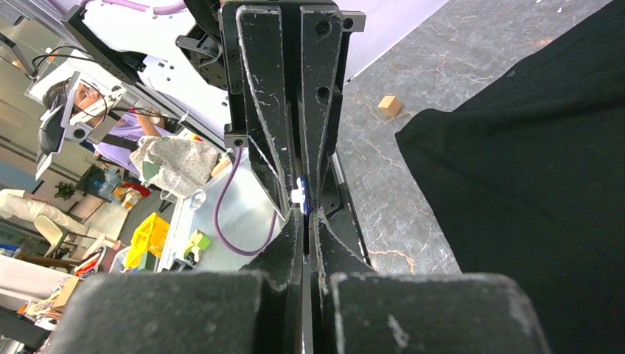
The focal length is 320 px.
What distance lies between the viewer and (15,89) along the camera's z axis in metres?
3.952

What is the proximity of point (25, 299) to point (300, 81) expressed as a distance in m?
3.705

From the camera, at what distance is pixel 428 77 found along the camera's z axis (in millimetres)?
538

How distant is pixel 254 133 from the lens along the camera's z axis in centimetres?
20.2

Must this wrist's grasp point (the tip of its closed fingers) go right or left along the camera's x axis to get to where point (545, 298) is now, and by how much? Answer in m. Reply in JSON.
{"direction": "right", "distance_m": 0.202}

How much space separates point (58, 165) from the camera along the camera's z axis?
173.67 inches

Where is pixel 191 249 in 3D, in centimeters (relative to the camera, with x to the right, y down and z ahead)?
(-27.2, 16.3, 72.5)

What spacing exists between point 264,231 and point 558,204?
456 mm

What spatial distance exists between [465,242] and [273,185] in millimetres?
245

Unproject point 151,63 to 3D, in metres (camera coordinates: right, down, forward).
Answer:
(-0.222, -0.159, 0.441)

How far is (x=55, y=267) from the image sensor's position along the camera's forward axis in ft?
12.175

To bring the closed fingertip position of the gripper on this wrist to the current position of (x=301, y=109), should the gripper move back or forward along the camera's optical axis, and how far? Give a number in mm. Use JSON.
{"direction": "forward", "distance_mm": 20}

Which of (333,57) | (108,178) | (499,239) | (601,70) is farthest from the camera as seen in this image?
(108,178)

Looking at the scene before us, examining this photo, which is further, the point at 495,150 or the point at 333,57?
the point at 495,150

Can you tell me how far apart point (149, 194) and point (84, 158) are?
3.654 ft

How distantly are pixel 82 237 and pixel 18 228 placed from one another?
0.814 m

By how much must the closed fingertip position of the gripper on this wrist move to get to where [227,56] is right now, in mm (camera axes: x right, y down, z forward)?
(-44, -83, 25)

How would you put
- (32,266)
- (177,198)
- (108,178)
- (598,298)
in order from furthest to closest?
(108,178) > (32,266) > (177,198) > (598,298)

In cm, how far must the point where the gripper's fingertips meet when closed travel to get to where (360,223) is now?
32.2

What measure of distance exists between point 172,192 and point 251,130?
783 millimetres

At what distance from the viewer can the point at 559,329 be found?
0.835 feet

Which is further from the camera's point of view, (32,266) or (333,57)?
(32,266)

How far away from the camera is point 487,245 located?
0.325m

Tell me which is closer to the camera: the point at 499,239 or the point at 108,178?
the point at 499,239

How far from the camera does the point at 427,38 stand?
0.603 m

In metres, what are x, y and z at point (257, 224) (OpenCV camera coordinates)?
(-0.107, 0.093, 0.639)

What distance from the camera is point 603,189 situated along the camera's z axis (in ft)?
0.934
